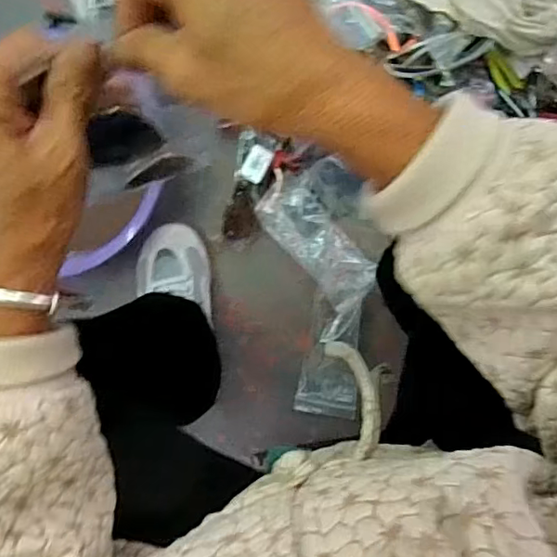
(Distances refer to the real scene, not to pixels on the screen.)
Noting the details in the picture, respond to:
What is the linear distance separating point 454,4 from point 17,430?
0.614 meters

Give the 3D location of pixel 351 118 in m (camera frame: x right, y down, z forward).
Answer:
(0.030, -0.063, 0.211)

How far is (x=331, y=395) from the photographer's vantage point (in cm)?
73.0

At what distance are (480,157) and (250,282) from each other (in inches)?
22.02

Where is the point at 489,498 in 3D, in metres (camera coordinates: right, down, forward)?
(0.071, 0.072, 0.179)

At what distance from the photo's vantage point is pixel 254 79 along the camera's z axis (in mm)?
210

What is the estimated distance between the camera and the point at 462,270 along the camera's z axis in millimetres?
211

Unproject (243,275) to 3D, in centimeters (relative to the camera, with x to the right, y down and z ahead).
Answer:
(-4.2, -0.7, 75.5)

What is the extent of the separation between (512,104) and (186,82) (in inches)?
22.76

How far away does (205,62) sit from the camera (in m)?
0.214

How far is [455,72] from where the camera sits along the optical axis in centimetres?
66.6

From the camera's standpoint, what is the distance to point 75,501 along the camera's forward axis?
29.8 centimetres

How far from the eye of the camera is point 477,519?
6.11 inches

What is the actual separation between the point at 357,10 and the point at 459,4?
0.132 meters

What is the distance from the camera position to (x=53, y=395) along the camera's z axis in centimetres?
27.2

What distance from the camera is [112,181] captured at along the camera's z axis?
1.180 feet
